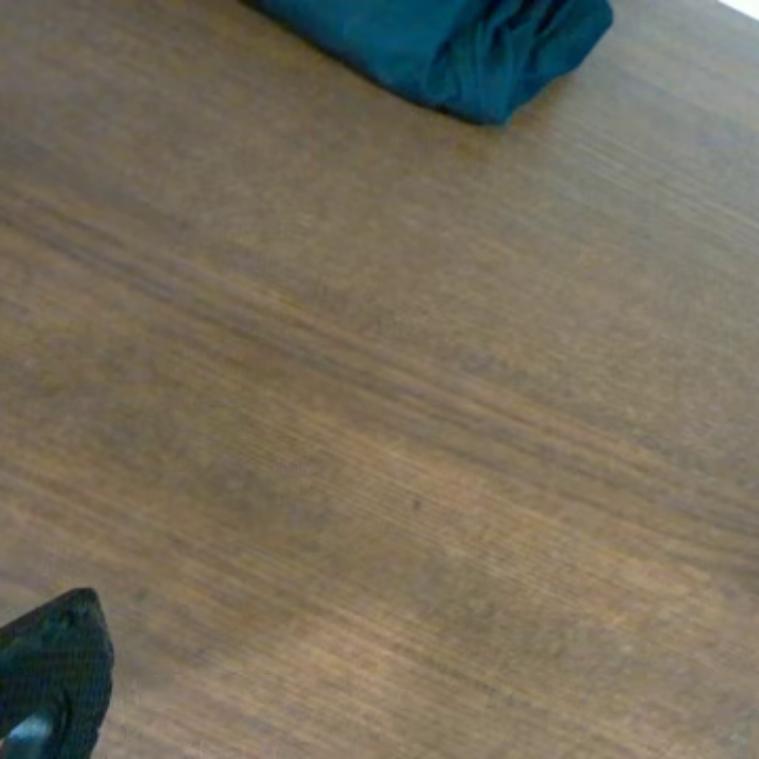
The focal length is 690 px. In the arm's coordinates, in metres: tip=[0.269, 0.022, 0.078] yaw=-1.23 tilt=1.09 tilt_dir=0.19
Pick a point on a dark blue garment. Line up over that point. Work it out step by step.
Dark blue garment: pixel (466, 55)
Going straight down, the gripper lands at: (343, 722)
Offset right in the image ≈ 0.025 m
Offset up in the image ≈ 0.255 m
Image right, in the arm's axes = (cos(yaw), sin(yaw)) = (cos(-1.23), sin(-1.23)) = (0.334, -0.942)
Image up, in the arm's axes = (-sin(yaw), cos(yaw)) = (0.942, 0.334)
Move = offset right × image right + offset up × image up = 0.025 × (0.334, -0.942) + 0.255 × (0.942, 0.334) = (0.249, 0.062) m
Goal = tip + move = (0.269, 0.022) + (0.249, 0.062) = (0.518, 0.084) m
Length of the move = √(0.249² + 0.062²) = 0.257 m
Lined up before the move (within 0.02 m)? 0.257 ≥ 0.02, so no
